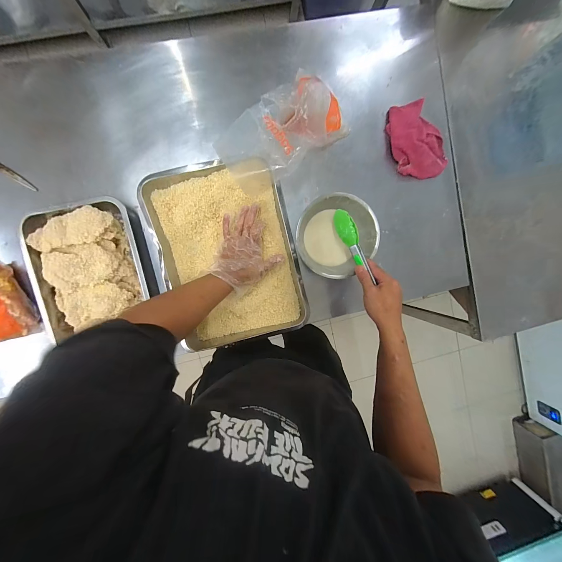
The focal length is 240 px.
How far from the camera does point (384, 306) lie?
42.2cm

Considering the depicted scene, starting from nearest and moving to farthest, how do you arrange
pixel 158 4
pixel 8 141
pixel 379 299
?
pixel 379 299 → pixel 8 141 → pixel 158 4

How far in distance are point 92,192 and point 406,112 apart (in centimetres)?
72.9

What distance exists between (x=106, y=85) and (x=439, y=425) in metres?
2.445

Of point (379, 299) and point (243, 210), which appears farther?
point (243, 210)

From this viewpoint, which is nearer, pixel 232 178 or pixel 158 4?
pixel 232 178

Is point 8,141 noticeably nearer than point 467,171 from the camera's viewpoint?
Yes

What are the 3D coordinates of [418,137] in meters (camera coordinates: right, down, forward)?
(0.304, -0.316, 0.529)

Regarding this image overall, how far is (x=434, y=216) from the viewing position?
58.2 centimetres

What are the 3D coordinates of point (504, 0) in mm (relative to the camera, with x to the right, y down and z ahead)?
(490, -615, 525)

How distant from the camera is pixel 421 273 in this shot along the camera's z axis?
2.000 feet

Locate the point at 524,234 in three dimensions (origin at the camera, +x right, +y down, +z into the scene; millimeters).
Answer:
(622, -118, 616)

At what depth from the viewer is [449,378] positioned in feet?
5.439

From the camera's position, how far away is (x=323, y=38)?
0.521 m

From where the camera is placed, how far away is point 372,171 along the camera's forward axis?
0.570 meters

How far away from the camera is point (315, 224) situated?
535 mm

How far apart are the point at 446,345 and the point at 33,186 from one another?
1982 mm

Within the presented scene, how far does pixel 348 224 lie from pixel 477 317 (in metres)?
0.453

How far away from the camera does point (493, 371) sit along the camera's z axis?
1.559 metres

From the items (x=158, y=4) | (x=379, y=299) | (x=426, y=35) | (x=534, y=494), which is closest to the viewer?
(x=379, y=299)

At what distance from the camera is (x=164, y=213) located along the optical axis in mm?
519

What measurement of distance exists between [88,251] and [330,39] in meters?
0.679

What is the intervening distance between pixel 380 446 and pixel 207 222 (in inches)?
21.15
